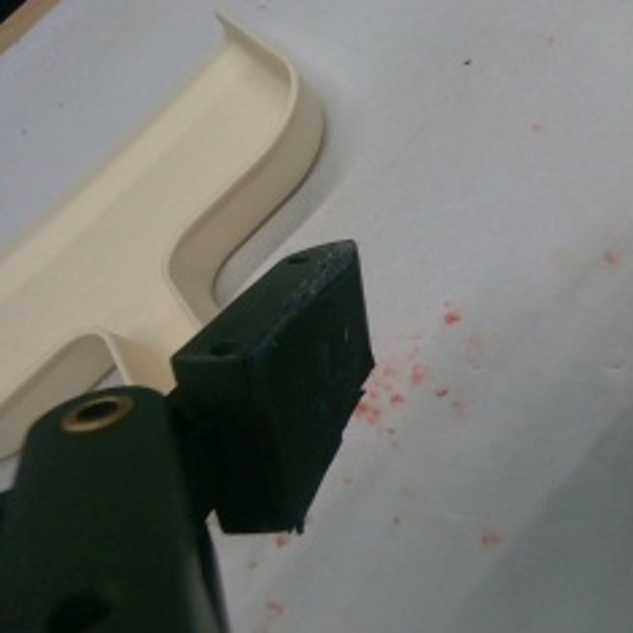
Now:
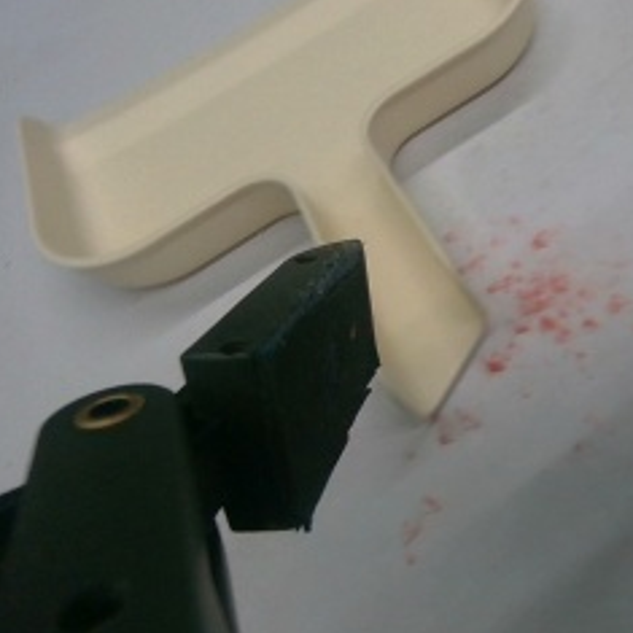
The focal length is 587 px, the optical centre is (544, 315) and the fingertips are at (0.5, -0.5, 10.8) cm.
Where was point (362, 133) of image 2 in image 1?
[164, 273]
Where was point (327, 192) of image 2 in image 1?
[137, 337]
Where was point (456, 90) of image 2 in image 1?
[257, 204]
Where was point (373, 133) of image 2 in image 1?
[175, 269]
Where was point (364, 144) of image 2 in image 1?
[167, 283]
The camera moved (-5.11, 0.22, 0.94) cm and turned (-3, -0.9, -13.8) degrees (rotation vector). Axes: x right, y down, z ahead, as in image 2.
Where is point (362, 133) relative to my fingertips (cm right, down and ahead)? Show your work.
Match in image 1: (164, 273)
Lens distortion: small
Corrected for the turn = (164, 273) rotated by (3, 0.9, 13.8) degrees = (198, 154)
Parallax in x = 198 - 362 = -164 px
Pixels from centre = 198 - 544 = -346 px
Depth = (focal length * move right - pixels from centre * move ahead) / parallax = (587 * (-5.11) - (-346) * 0.94) / (-164) = (-2999.57 - (-325.24)) / (-164) = -2674.33 / (-164) = 16.3 cm
Right of the camera = (x - centre x) * depth / focal length = (362 - 544) * 16.3 / 587 = -5.1 cm
Down from the camera = (y - centre y) * depth / focal length = (133 - 315) * 16.3 / 587 = -5.1 cm
From the fingertips = (right, down, depth) - fingertips = (-5.1, -5.1, 16.3) - (0.5, -0.5, 10.8) = (-5.6, -4.6, 5.5) cm
If I closed now, would that point be between the fingertips? no
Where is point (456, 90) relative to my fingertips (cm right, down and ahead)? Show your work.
Match in image 1: (257, 204)
Lens distortion: small
Corrected for the turn = (257, 204) rotated by (3, 0.9, 13.8) degrees = (303, 108)
Parallax in x = 303 - 456 = -153 px
Pixels from centre = 303 - 544 = -241 px
Depth = (focal length * move right - pixels from centre * move ahead) / parallax = (587 * (-5.11) - (-241) * 0.94) / (-153) = (-2999.57 - (-226.54)) / (-153) = -2773.03 / (-153) = 18.1 cm
Right of the camera = (x - centre x) * depth / focal length = (456 - 544) * 18.1 / 587 = -2.7 cm
Down from the camera = (y - centre y) * depth / focal length = (90 - 315) * 18.1 / 587 = -6.9 cm
From the fingertips = (right, down, depth) - fingertips = (-2.7, -6.9, 18.1) - (0.5, -0.5, 10.8) = (-3.2, -6.4, 7.3) cm
If I closed now, would that point be between the fingertips? no
